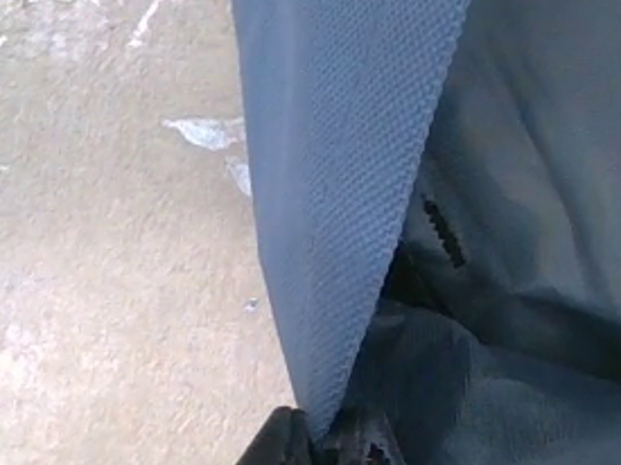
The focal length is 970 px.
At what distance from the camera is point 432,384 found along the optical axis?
20.2 centimetres

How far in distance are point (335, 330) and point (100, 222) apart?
10.8 cm

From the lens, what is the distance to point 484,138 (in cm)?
20.7

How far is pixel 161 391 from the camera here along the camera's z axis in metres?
0.235

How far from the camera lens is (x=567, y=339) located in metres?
0.214

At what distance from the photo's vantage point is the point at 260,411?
0.776 ft

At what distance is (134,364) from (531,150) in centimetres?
10.5

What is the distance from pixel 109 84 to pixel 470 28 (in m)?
0.081

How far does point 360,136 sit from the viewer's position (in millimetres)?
131

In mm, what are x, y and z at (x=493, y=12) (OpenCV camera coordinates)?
(39, -46, 202)

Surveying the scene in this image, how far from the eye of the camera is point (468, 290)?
21.3cm

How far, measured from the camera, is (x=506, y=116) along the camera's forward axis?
206 millimetres

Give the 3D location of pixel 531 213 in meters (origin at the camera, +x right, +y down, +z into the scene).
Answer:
(0.049, -0.004, 0.209)

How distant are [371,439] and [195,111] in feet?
0.380

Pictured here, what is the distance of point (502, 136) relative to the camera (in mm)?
207

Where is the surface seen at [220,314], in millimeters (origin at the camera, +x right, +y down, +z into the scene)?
(-21, 20, 232)
